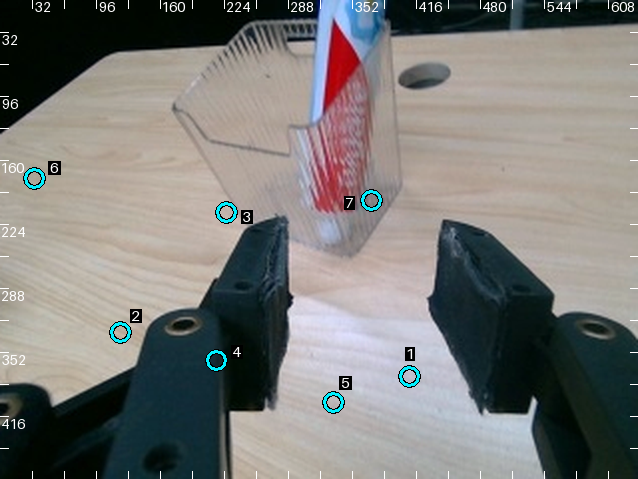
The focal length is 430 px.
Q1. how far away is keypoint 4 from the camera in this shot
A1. Roughly 6.4 centimeters

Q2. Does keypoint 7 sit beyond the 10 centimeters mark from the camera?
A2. Yes

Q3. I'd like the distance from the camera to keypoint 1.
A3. Roughly 22.1 centimeters

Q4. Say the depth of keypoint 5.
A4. Roughly 22.2 centimeters

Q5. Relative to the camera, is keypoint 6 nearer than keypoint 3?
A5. No

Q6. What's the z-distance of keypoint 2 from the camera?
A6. Roughly 29.3 centimeters

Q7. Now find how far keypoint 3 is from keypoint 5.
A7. Roughly 18.5 centimeters

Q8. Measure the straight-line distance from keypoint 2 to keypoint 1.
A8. Roughly 19.4 centimeters

